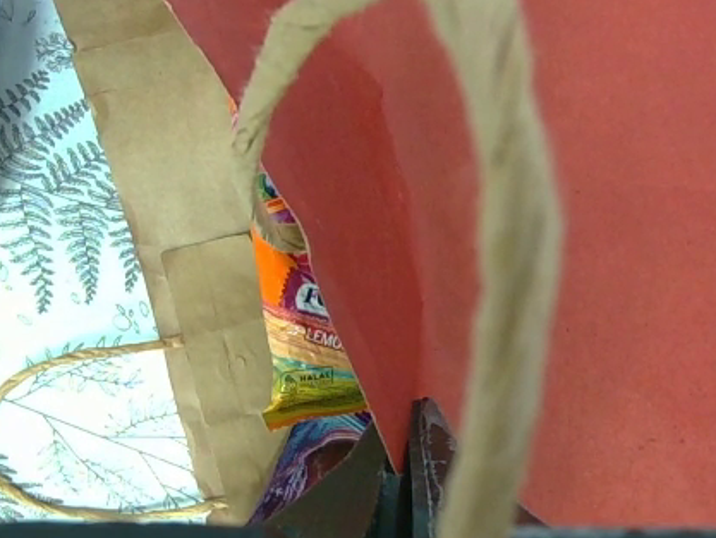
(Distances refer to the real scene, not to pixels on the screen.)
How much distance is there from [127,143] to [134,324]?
8.0 centimetres

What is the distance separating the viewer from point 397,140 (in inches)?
10.31

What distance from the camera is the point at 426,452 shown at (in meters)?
0.11

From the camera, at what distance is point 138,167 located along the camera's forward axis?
316 millimetres

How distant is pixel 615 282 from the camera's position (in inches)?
10.94

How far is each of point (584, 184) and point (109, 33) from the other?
219mm

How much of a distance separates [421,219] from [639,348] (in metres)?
0.11

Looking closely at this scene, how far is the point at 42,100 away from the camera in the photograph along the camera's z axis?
1.035 feet

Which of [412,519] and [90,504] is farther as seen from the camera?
[90,504]

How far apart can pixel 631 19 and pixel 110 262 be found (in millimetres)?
243

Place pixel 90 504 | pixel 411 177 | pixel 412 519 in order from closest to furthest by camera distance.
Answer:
pixel 412 519 < pixel 411 177 < pixel 90 504

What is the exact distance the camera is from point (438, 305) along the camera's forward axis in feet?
0.82

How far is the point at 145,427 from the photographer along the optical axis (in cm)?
30.4

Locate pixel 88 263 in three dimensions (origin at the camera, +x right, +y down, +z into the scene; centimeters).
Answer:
(-11.8, -0.2, 30.9)

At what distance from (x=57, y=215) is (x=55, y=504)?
12.5 centimetres

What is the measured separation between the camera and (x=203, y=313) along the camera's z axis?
311 millimetres

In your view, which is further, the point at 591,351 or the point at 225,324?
the point at 225,324

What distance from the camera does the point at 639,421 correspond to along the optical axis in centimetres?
27.2

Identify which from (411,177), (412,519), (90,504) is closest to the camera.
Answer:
(412,519)

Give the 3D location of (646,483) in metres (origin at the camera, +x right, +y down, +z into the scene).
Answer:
(0.120, 0.089, 0.270)

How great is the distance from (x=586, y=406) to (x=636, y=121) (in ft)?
0.39

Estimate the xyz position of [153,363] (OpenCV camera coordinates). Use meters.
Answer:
(-0.090, 0.042, 0.307)

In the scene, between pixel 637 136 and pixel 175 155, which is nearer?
pixel 637 136
